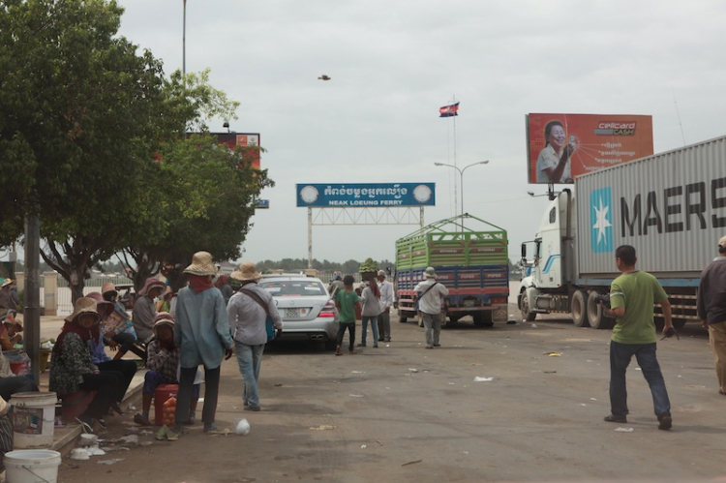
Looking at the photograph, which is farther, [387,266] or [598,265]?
[387,266]

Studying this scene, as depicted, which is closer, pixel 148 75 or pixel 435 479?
pixel 435 479

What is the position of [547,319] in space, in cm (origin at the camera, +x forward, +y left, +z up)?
(3195, -684, -291)

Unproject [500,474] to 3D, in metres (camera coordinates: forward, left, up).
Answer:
(6.28, -1.01, -1.70)

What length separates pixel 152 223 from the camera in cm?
2580

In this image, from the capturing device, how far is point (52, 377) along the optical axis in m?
7.74

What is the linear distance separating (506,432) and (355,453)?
1.64m

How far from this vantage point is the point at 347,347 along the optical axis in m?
18.7

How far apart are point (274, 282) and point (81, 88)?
8.84 m

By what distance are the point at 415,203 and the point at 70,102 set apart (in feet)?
171

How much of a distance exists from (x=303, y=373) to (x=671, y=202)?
11614 mm

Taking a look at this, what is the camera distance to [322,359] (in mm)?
15914

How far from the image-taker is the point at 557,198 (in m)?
27.3

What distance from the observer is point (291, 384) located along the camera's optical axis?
480 inches

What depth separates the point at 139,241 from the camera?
27.2 metres

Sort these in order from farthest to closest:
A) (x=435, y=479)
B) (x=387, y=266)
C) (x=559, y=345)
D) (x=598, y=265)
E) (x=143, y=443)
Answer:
(x=387, y=266) → (x=598, y=265) → (x=559, y=345) → (x=143, y=443) → (x=435, y=479)

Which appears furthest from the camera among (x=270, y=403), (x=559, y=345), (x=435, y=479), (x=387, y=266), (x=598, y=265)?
(x=387, y=266)

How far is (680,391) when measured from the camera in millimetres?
10891

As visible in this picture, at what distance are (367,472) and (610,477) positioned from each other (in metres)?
1.76

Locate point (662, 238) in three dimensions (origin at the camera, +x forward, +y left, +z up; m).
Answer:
(21.39, -7.44, 0.07)

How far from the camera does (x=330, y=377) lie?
13070 mm

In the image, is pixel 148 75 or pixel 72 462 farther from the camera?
pixel 148 75

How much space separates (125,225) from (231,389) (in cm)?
848
